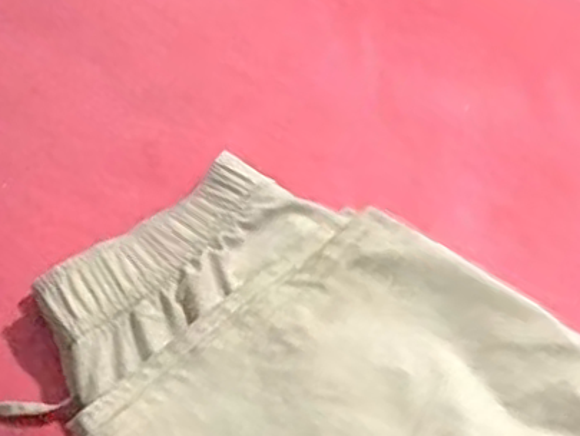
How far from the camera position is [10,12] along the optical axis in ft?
2.472

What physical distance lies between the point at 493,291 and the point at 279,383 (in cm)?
14.0

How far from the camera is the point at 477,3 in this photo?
856 mm

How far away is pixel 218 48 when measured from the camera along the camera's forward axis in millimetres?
761

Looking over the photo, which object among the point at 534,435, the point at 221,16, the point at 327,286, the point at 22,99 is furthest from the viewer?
the point at 221,16

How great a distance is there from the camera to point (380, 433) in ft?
1.637

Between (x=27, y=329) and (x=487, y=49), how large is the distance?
475 millimetres

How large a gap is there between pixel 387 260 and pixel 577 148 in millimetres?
230

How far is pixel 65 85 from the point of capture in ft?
2.310

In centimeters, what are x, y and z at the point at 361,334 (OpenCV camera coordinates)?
(4.0, 6.9, 53.8)

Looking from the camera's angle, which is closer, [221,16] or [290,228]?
[290,228]

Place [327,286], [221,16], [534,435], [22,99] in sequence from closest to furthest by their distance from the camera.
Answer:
[534,435], [327,286], [22,99], [221,16]

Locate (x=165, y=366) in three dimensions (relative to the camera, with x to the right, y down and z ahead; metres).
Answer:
(-0.072, 0.085, 0.510)

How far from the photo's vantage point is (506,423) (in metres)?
0.509

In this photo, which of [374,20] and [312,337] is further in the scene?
[374,20]

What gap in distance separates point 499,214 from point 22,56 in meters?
0.390

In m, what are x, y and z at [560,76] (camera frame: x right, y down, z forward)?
(0.217, -0.114, 0.788)

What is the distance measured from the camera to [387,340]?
0.537m

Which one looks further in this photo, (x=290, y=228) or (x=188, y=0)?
(x=188, y=0)

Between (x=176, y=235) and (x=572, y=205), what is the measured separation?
0.292 m

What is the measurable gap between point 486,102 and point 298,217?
24.8 cm

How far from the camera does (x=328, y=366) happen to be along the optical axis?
523 mm

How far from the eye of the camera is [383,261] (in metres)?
0.572
